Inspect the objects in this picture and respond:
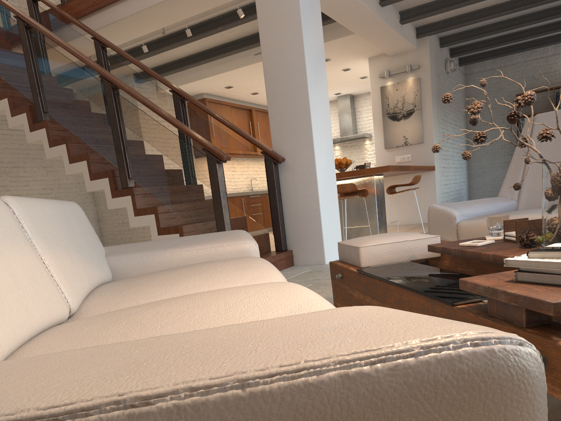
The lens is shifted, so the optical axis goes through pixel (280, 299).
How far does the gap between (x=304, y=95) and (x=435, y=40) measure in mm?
4910

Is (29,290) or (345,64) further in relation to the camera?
(345,64)

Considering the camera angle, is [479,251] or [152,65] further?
[152,65]

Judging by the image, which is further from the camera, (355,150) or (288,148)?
(355,150)

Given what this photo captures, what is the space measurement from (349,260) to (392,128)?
6490 millimetres

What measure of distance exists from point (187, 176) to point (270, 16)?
171 cm

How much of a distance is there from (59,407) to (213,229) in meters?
3.76

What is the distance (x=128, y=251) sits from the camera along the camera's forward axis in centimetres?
227

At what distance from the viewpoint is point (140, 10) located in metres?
5.26

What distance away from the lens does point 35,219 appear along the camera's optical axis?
145 cm

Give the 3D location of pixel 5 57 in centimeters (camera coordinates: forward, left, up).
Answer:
(480, 276, 243)

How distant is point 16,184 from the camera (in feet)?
26.1

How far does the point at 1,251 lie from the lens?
1.12 meters

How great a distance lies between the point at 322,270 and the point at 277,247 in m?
0.68

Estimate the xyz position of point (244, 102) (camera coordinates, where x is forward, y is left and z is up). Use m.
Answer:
(10.20, 0.77, 4.20)

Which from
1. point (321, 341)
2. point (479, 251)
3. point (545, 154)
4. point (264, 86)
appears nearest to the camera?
point (321, 341)

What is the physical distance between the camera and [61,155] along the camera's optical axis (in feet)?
15.3

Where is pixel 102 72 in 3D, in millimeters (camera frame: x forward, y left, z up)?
(4160, 1549, 1976)

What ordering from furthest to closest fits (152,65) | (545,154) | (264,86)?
(264,86)
(152,65)
(545,154)

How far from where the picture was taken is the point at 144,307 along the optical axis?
46.5 inches

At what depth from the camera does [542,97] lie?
9.70 metres

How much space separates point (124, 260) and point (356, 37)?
6167 mm

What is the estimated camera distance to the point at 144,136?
416 cm
